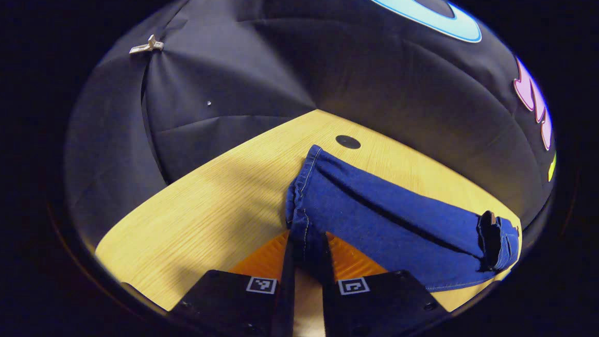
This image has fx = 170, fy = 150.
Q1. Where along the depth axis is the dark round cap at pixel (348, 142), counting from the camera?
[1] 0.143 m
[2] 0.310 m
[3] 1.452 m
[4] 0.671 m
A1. [2] 0.310 m

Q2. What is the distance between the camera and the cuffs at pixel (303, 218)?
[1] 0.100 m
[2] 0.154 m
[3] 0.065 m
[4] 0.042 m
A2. [2] 0.154 m

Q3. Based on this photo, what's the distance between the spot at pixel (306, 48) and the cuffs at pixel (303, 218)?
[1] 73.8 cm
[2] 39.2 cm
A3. [2] 39.2 cm

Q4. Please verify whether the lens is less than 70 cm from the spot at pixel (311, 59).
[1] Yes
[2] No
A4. [1] Yes

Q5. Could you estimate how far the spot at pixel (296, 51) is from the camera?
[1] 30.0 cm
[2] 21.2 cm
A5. [1] 30.0 cm

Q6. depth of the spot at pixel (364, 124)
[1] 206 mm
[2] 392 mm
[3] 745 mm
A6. [2] 392 mm

